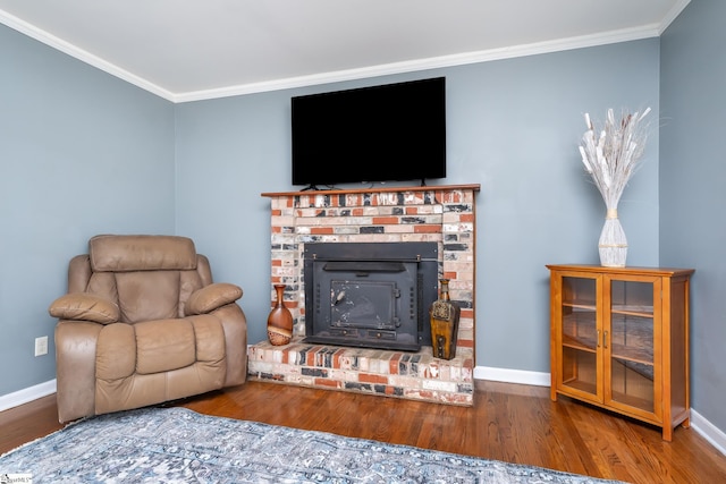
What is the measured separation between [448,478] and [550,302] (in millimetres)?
1381

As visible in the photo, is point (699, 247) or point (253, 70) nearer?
point (699, 247)

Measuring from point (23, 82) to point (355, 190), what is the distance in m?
2.31

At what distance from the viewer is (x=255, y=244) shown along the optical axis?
341 centimetres

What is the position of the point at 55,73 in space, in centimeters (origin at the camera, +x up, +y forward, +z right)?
(119, 262, -217)

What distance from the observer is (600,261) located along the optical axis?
2396 millimetres

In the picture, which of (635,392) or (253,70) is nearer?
(635,392)

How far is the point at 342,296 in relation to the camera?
9.58 ft

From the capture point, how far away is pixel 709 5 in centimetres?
196

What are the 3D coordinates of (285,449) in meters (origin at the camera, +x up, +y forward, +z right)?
(-1.01, 1.81, -0.38)

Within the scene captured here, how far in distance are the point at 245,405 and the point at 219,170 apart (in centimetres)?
217

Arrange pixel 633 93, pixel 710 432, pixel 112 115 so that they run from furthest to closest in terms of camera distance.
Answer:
pixel 112 115 → pixel 633 93 → pixel 710 432

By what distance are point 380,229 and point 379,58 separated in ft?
4.41

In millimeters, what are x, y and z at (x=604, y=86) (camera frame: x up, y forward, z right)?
(1086, 2596, 1684)

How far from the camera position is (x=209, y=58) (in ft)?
9.54

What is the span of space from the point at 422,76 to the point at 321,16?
967 millimetres

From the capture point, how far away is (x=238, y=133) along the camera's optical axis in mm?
3479

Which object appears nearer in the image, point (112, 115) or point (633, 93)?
point (633, 93)

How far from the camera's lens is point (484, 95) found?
283cm

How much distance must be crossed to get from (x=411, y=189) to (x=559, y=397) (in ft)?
5.67

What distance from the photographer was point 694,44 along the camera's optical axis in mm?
2096

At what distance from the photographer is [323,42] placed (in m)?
2.68

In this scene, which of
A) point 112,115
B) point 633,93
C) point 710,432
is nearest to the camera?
point 710,432
